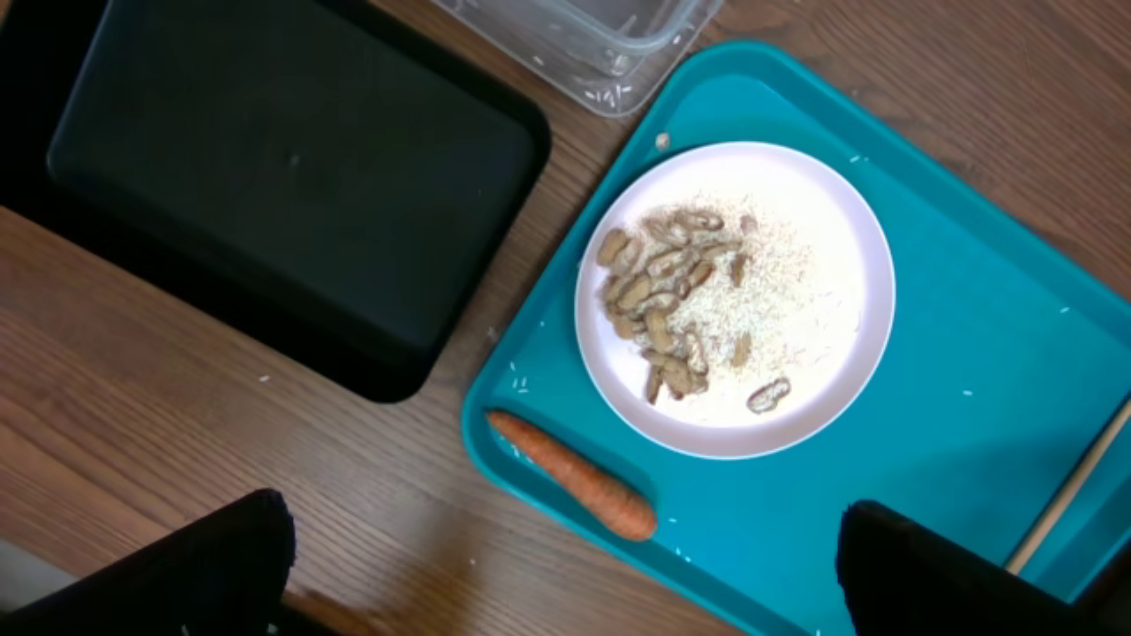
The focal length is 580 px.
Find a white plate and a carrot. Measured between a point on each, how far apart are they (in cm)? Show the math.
White plate: at (744, 170), depth ≈ 33.2 cm
Carrot: at (607, 497), depth ≈ 35.0 cm
Gap across the image ≈ 21.0 cm
Depth gap = 35.0 − 33.2 = 1.8 cm
Straight-line distance = √(gap across the image² + depth gap²) = √(21.0² + 1.8²) = 21.1 cm
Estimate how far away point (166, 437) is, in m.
0.365
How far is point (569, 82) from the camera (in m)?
0.327
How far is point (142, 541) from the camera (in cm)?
37.8
